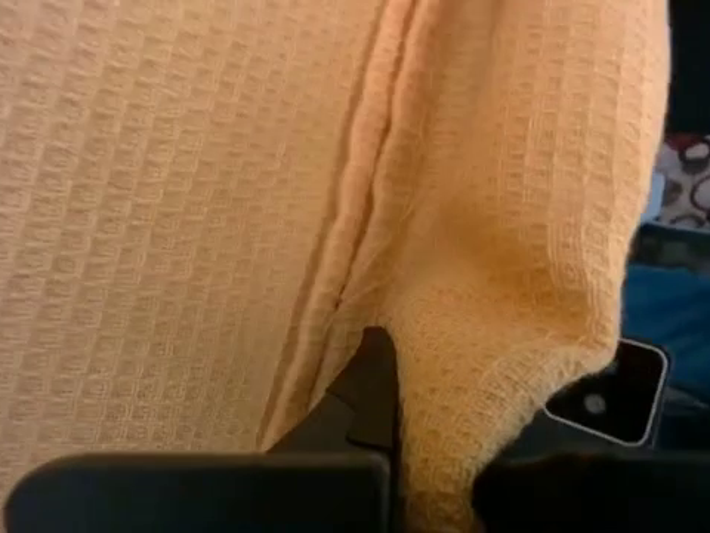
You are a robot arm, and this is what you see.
Can you tell how far point (565, 131) is from the camera (centimeters)?
Answer: 9.3cm
Looking at this photo, is point (142, 237) or point (692, 350) farther from where the picture was taken?
Answer: Point (692, 350)
How far off is point (414, 339) from whoever took this picture (centimeters)?
Answer: 9.0cm
Distance of point (61, 310) from the lens (centimeters)?
Answer: 9.5cm
Quick one: depth of point (416, 437) (centimeters)?
Answer: 7.2cm
Distance of point (456, 381) from the lens (centimeters)?
Answer: 7.6cm
How far off is point (456, 381) from point (61, 310) (centimeters)?
Answer: 7.8cm
